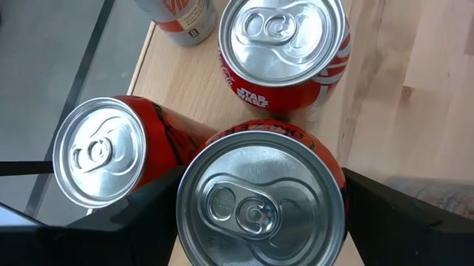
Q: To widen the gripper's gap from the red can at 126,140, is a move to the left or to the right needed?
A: right
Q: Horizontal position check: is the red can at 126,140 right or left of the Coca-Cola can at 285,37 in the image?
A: left
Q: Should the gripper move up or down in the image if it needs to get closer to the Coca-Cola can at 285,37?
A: up
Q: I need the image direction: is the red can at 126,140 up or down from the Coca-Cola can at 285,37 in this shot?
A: down
